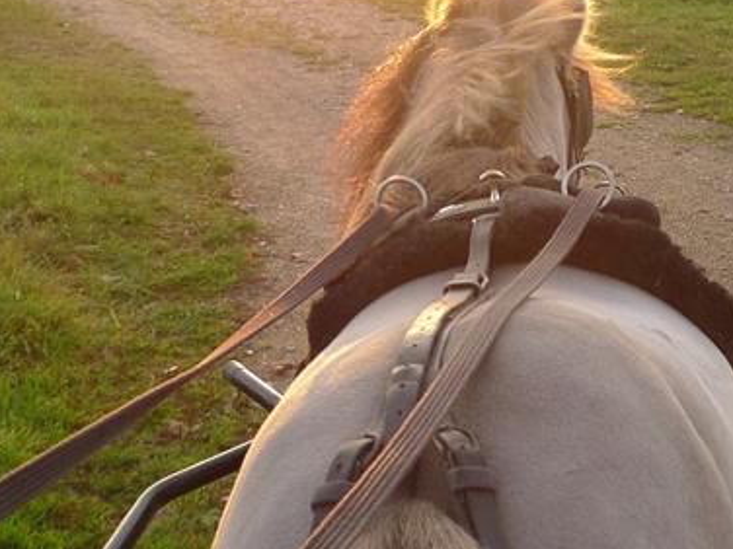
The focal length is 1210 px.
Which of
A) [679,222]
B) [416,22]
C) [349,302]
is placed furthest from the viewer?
[416,22]

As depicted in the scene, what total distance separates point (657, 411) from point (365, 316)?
678 mm

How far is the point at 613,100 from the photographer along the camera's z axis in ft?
10.5

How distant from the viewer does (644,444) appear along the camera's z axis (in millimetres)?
1500

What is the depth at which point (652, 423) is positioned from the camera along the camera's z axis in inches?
60.6

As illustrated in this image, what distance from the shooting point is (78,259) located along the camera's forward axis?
628 cm

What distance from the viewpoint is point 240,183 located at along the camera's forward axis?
7740mm

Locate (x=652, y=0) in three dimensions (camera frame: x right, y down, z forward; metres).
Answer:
(3.13, -3.00, 12.97)

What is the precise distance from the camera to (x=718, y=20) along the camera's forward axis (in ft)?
38.5

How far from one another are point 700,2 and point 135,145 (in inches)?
272

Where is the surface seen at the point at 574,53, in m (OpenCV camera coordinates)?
(0.53, -0.55, 3.00)

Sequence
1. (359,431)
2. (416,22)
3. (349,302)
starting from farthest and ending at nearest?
(416,22) → (349,302) → (359,431)

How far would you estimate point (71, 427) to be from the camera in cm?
447

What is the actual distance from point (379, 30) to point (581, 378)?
1109 cm

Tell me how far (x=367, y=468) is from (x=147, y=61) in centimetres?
1067

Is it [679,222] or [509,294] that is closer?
[509,294]

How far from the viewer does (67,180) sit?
290 inches

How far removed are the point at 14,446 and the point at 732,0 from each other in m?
10.6

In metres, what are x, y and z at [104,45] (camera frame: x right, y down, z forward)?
(-2.46, -2.22, 12.43)

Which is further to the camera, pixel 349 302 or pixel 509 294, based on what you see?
pixel 349 302

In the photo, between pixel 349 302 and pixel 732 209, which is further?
pixel 732 209

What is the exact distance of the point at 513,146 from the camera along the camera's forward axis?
260cm

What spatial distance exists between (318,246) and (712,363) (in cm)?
463
